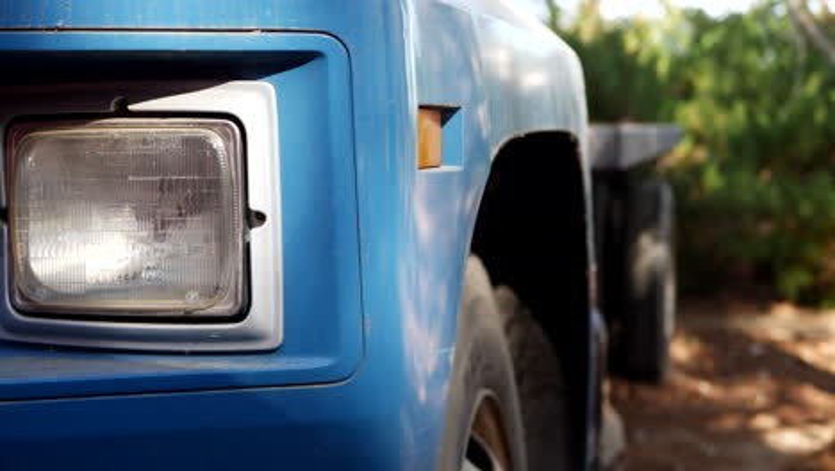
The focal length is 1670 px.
Prompt: which is deeper point [550, 405] or point [172, 289]
A: point [550, 405]
B: point [172, 289]
Response: A

Prompt: How far is the amber side marker light from where the picture was taken?
A: 289 cm
B: 75 cm
C: 147 cm
D: 568 cm
Response: C

Prompt: i need the depth for the headlight housing
A: 202 cm
B: 142 cm
C: 100 cm
Response: B

Prompt: dist point [550, 405] to the amber side marker light at pixel [429, 138]?
A: 79 cm
B: 43 cm
Response: A

Prompt: Distance from the headlight housing at pixel [127, 218] to point [339, 220]?
A: 9 cm
B: 4 cm
C: 18 cm
Response: C

Prompt: How far does the camera sit from point [207, 52]?
A: 263 cm
B: 505 cm
C: 137 cm
D: 71 cm
Response: C

Prompt: Along the viewing direction, how far away is point [339, 220]?
A: 139 cm
B: 605 cm
C: 227 cm
D: 370 cm
Response: A

